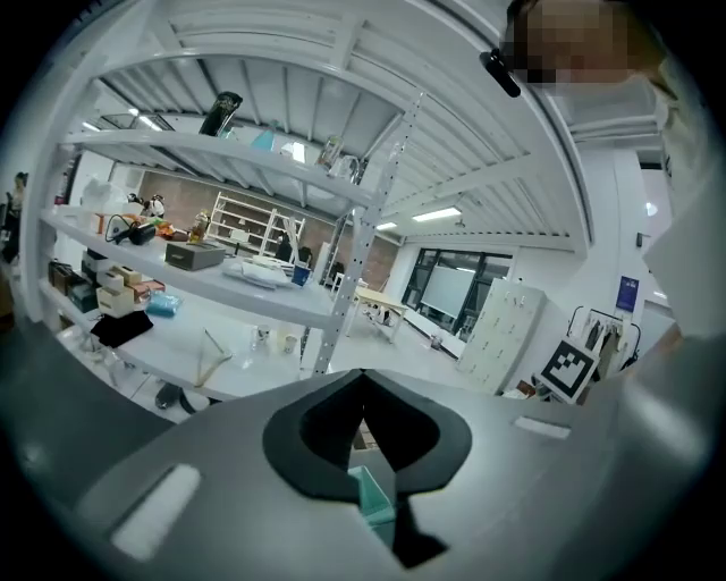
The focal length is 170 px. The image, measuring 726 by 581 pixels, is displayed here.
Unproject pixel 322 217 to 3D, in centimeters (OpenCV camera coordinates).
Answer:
(-24.2, -42.8, 98.3)

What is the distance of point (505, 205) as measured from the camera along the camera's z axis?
2081mm

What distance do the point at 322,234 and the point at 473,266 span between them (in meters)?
4.600

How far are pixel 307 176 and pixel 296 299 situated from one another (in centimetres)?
39.8

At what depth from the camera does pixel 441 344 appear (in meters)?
3.767

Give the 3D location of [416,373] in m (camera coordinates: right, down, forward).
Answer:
(0.816, 1.300, 2.360)

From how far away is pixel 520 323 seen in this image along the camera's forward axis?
2056 millimetres

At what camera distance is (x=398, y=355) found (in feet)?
9.123

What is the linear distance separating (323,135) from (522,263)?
147.15 inches

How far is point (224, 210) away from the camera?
4.089m

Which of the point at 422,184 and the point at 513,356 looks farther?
the point at 422,184

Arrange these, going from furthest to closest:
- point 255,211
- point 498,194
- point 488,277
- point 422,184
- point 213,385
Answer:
point 255,211 > point 488,277 > point 422,184 > point 498,194 > point 213,385

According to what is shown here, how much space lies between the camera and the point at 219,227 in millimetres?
4138

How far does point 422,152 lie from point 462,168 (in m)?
0.565

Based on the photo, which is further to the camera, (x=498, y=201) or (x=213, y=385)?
(x=498, y=201)

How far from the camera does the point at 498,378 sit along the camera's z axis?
2.095 meters

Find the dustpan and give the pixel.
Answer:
(371,499)

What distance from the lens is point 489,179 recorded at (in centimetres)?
157.6
